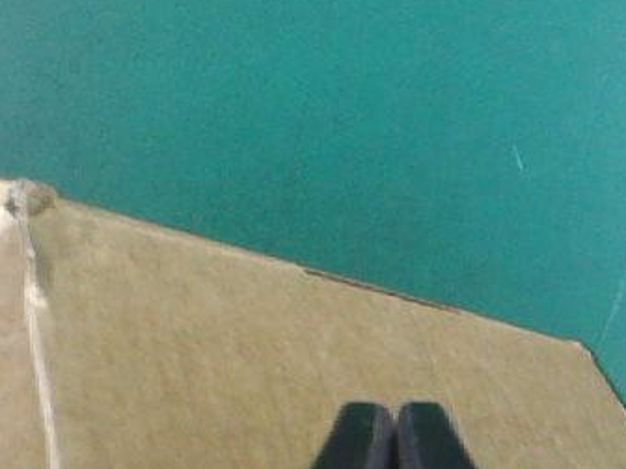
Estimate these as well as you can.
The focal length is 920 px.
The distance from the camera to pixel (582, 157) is 269 millimeters.
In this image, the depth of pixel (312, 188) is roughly 340 millimeters.
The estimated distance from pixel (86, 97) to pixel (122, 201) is 62 millimeters.
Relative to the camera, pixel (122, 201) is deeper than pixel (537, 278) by 142 millimeters.
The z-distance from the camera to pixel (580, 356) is 258 millimeters.
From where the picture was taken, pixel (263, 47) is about 368 millimeters away.
